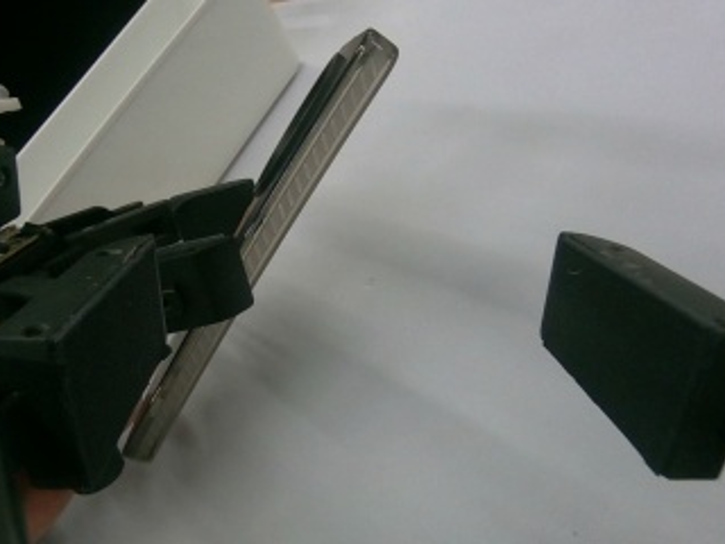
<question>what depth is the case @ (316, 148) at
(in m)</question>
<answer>0.148 metres</answer>
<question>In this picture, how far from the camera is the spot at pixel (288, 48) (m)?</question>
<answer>0.385 metres</answer>
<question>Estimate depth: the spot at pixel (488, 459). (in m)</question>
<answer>0.189 metres</answer>
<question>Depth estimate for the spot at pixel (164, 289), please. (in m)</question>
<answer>0.133 metres</answer>
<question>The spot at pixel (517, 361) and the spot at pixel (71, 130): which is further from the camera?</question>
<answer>the spot at pixel (71, 130)</answer>
